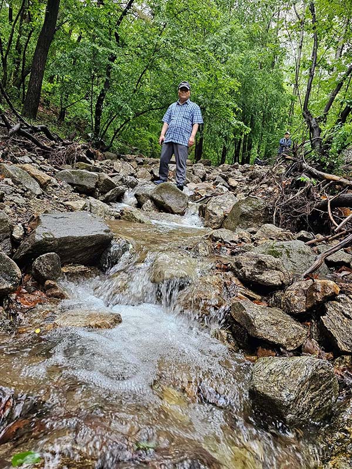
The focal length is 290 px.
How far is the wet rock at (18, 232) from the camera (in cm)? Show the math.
Opposite edges: (21, 223), (16, 241)
Physical span ~ 21.2 cm
Span in the image = sqrt((21 - 16)**2 + (241 - 223)**2) = 19 px
Depth = focal length * physical span / span in the image = 290 * 21.2 / 19 = 323.6 cm
